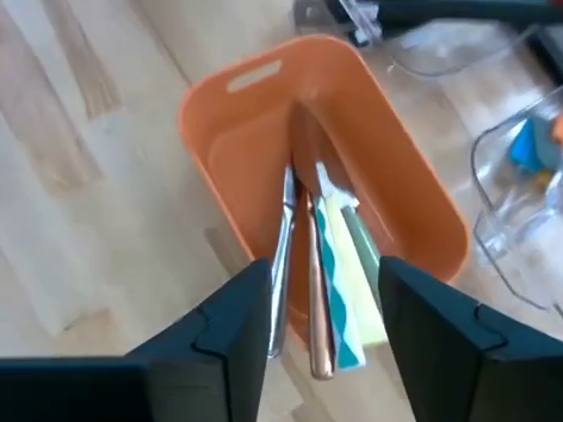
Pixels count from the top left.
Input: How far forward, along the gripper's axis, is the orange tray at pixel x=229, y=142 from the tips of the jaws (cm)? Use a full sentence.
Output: Only counting the approach direction, the orange tray at pixel x=229, y=142 is forward of the fingertip plane by 23.2 cm.
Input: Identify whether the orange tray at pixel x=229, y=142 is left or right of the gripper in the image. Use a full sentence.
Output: To bring the tool in line with the orange tray at pixel x=229, y=142, nudge it left.
